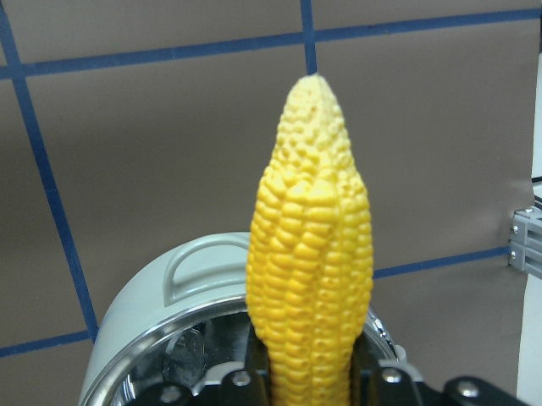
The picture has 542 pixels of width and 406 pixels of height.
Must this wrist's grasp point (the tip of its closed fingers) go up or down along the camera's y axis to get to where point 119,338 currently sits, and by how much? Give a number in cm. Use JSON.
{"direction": "down", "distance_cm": 3.1}

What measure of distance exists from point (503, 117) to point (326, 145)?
1.152 feet

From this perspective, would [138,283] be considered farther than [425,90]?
No

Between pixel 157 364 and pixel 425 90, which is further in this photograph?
pixel 425 90

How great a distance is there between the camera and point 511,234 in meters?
0.434

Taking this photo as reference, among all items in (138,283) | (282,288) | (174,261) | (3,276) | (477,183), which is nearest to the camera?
(282,288)

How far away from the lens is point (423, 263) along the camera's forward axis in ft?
1.390

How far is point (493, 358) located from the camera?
47.9cm

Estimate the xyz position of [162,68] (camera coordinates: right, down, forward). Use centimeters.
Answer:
(-9.3, -11.1, 32.4)

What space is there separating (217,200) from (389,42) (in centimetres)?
21.3

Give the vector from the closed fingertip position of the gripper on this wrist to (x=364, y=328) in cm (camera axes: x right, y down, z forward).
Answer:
(5.0, 2.9, 11.0)

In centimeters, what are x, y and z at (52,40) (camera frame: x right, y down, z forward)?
(-17.3, -12.6, 30.4)

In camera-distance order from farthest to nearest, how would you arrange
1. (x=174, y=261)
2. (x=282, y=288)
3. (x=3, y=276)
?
(x=3, y=276)
(x=174, y=261)
(x=282, y=288)

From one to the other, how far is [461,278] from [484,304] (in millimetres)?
52

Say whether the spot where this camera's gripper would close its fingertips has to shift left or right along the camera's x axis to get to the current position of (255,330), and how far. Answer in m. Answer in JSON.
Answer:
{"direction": "left", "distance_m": 0.019}

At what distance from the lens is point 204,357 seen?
1.166ft

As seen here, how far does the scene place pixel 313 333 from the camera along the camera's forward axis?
0.127 m

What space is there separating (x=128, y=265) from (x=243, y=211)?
0.382ft

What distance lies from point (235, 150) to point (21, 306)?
238 mm

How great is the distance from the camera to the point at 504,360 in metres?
0.484

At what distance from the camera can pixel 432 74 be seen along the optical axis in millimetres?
371

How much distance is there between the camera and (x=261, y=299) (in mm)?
133

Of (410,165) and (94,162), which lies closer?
(94,162)

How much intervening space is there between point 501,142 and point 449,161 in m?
0.061

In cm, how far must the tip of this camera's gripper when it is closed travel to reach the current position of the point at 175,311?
11.3

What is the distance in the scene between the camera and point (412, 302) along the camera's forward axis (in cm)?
43.4

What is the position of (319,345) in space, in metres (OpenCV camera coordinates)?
(0.015, 0.047, 0.127)
